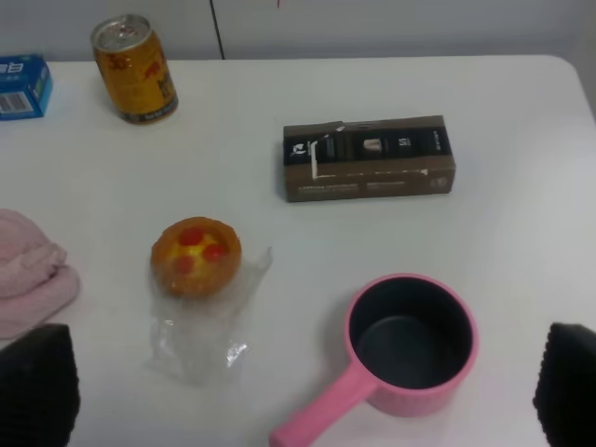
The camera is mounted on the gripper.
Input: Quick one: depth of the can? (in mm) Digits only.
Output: 511
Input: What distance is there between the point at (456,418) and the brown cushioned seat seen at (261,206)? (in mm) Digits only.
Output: Not in the image
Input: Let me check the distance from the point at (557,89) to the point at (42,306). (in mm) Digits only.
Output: 494
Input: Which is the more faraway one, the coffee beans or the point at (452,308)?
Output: Not in this picture
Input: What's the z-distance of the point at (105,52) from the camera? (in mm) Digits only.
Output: 498
